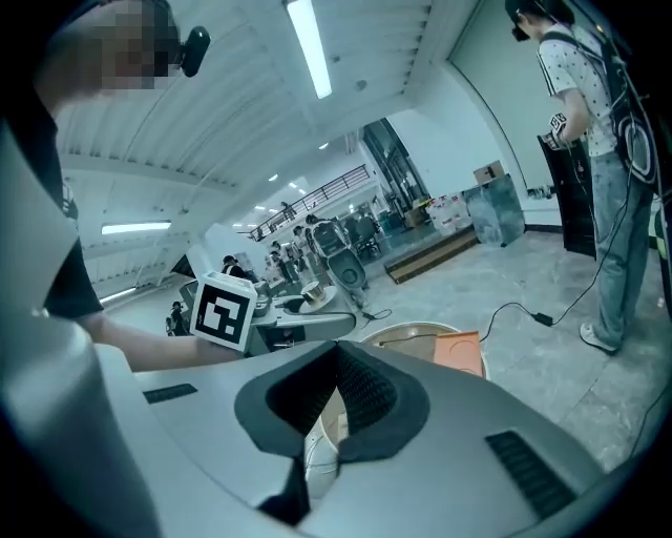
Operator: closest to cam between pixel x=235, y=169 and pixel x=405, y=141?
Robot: Pixel x=235, y=169
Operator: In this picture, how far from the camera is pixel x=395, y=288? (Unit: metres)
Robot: 2.18 m
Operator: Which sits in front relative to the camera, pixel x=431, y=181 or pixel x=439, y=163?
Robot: Pixel x=439, y=163
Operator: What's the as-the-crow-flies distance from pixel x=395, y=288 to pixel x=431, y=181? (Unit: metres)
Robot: 3.03 m
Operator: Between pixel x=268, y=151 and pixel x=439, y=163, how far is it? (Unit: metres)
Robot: 3.39 m
